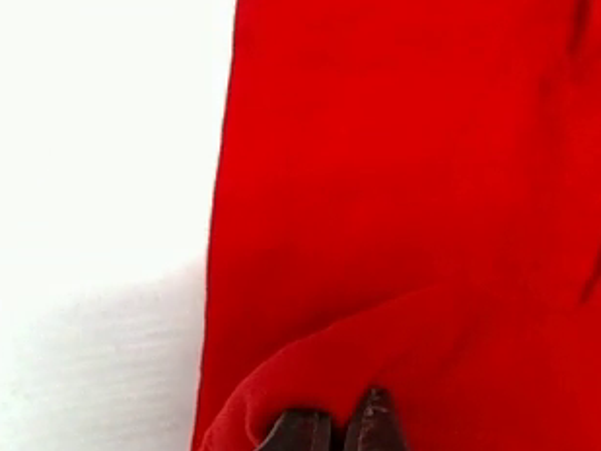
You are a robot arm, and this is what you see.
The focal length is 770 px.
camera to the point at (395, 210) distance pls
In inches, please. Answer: ~10.0 inches
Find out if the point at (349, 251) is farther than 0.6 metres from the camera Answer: No
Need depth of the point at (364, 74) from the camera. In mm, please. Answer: ~251 millimetres
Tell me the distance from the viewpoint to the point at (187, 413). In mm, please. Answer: ~256 millimetres
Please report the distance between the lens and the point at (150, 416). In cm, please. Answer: ~25.6 centimetres
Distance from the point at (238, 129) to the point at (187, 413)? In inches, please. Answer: ~3.7 inches
